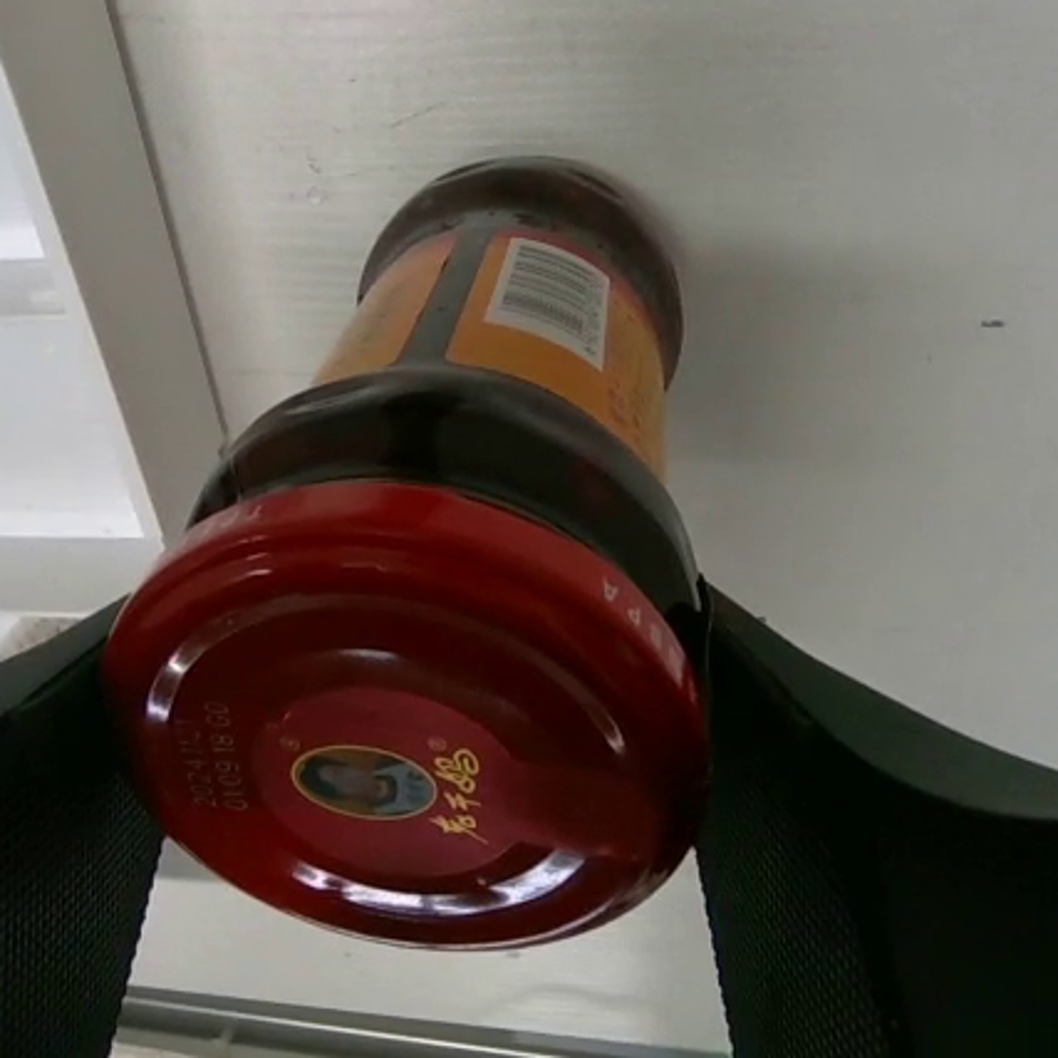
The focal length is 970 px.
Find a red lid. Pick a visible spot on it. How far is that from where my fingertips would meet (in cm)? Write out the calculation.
Where the fingertips would meet: at (435, 586), depth: about 14.9 cm
Red lid: at (407, 709), depth: about 9.6 cm
Forward = object depth - fingertip depth = 9.6 - 14.9 = -5.3 cm
Right of the fingertips: about 0.0 cm
Down from the fingertips: about 0.6 cm
Total distance = sqrt(forward^2 + right^2 + down^2) = sqrt((-5.3)^2 + 0.0^2 + 0.6^2) = 5.3 cm
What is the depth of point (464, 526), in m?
0.090
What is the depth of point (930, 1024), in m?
0.068
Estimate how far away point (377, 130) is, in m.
0.200
